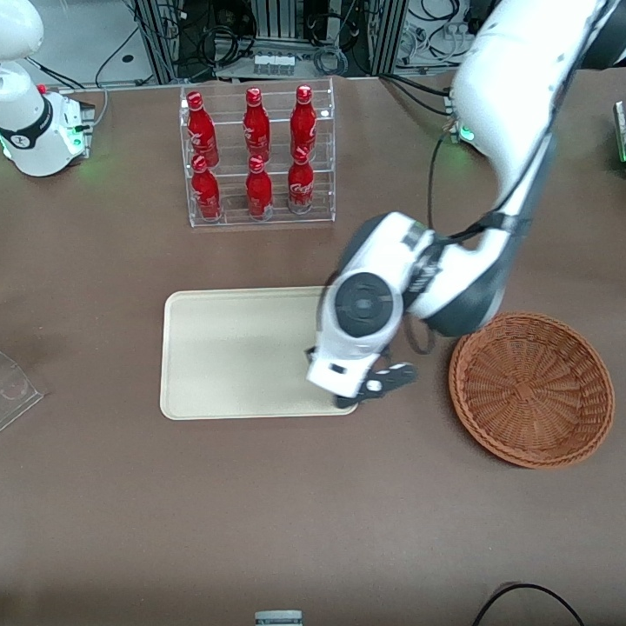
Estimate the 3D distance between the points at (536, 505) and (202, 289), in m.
0.749
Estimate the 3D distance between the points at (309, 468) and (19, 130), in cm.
91.6
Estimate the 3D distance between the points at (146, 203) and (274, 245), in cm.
31.1
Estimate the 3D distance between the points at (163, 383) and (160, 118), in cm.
66.3
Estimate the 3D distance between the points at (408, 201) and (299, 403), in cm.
51.4
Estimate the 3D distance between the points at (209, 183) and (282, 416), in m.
0.482
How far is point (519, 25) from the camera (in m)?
0.593
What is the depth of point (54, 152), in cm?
127.6
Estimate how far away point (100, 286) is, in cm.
119.4
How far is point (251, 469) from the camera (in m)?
1.035
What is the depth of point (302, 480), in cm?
102.7
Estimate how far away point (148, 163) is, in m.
1.308
